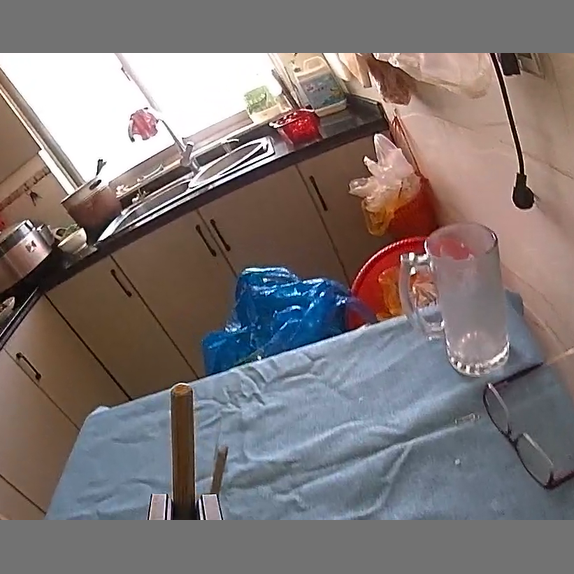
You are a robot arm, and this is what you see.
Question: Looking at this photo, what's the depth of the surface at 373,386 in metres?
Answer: It's roughly 0.504 m from the lens.

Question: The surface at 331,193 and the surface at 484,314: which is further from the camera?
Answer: The more distant is the surface at 331,193.

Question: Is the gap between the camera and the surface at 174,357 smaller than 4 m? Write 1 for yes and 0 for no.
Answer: 1

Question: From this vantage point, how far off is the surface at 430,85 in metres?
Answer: 0.782 m.

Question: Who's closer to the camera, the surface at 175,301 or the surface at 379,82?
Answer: The surface at 379,82.

